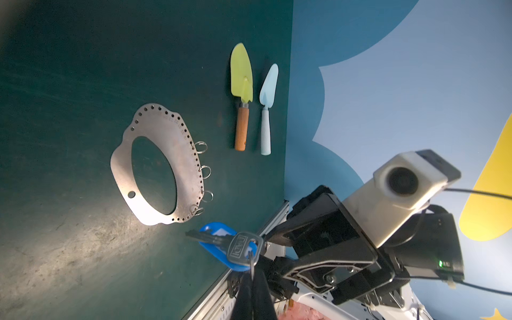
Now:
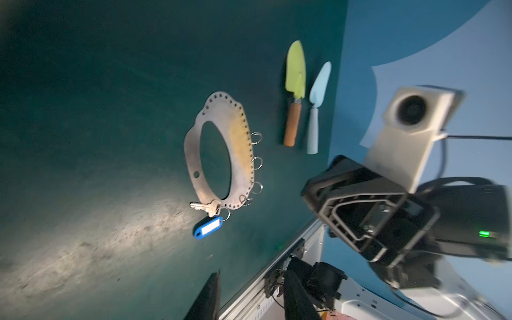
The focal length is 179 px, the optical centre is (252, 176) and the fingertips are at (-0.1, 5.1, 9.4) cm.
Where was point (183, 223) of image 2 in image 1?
[120, 248]
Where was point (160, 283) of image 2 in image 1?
[98, 315]
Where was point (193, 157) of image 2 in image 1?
[124, 176]
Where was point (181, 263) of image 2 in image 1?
[124, 289]
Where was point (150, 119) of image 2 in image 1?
[58, 143]
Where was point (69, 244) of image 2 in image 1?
out of view
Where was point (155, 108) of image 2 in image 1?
[64, 130]
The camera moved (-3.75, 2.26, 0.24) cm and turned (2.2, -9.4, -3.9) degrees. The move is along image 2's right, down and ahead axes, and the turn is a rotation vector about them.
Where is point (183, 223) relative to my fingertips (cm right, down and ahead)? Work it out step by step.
In image 1: (120, 248)
Lens distortion: small
Corrected for the turn = (120, 248) rotated by (-2.2, 9.4, 3.9) degrees = (155, 241)
Disparity in x = 155 − 183 = -28 px
Pixels from centre = 155 − 252 = -97 px
Depth = (focal length × move right − pixels from centre × move ahead) / disparity = (179 × (-3.75) − (-97) × 0.24) / (-28) = (-671.25 − (-23.28)) / (-28) = -647.97 / (-28) = 23.1 cm
Right of the camera ≈ -8.9 cm
Down from the camera ≈ 5.6 cm
From the fingertips = (right, down, depth) − fingertips = (-8.9, 5.6, 23.1) − (-0.1, 5.1, 9.4) = (-8.8, 0.5, 13.7) cm
Between the fingers? no
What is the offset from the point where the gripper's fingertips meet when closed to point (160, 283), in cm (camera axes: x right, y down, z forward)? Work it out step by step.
In image 1: (98, 315)
Lens distortion: small
Corrected for the turn = (98, 315) rotated by (-2.2, 9.4, 3.9) degrees = (132, 300)
Disparity in x = 132 − 160 = -28 px
Pixels from centre = 132 − 252 = -120 px
Depth = (focal length × move right − pixels from centre × move ahead) / disparity = (179 × (-3.75) − (-120) × 0.24) / (-28) = (-671.25 − (-28.8)) / (-28) = -642.45 / (-28) = 22.9 cm
Right of the camera ≈ -11.7 cm
Down from the camera ≈ 12.6 cm
From the fingertips = (right, down, depth) − fingertips = (-11.7, 12.6, 22.9) − (-0.1, 5.1, 9.4) = (-11.6, 7.5, 13.5) cm
Between the fingers? no
